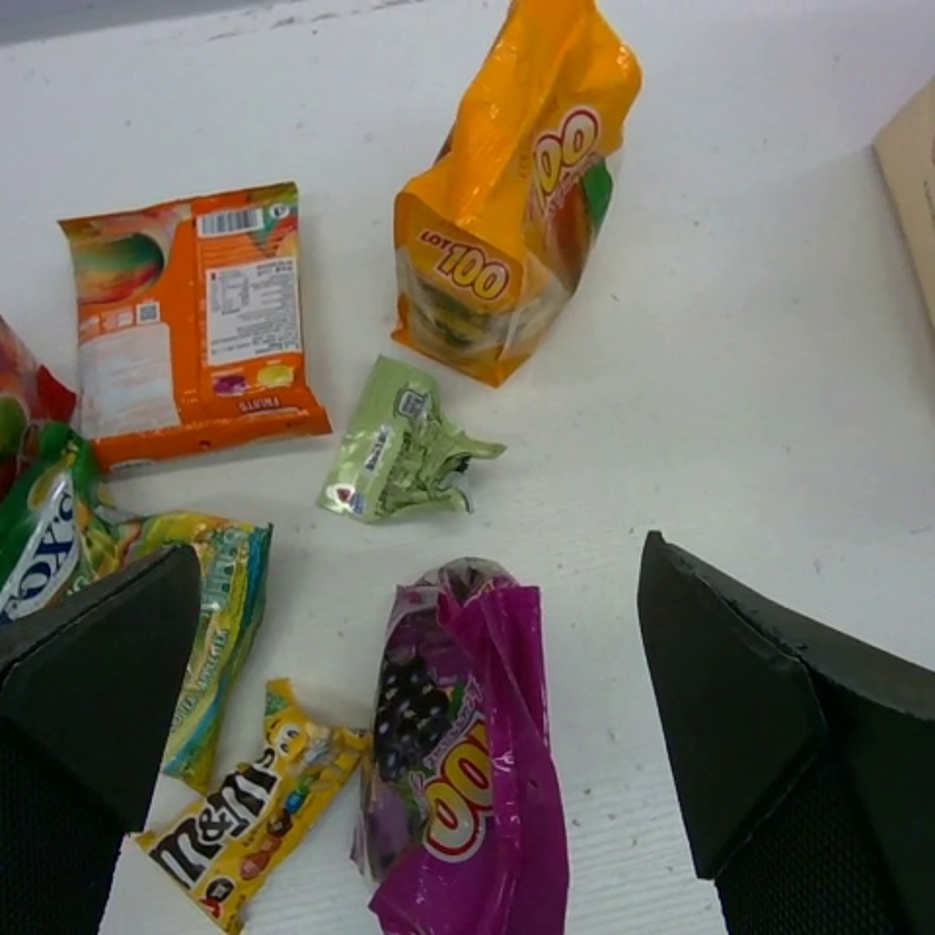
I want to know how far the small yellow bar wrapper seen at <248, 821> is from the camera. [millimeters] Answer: 334 mm
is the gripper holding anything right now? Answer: No, the jaws are open and nothing is gripped between them.
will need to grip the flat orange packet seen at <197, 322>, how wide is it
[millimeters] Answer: 120 mm
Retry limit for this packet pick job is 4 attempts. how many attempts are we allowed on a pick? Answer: 4 attempts
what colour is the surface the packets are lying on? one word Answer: White
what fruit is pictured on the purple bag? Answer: dark blackberry-like berries
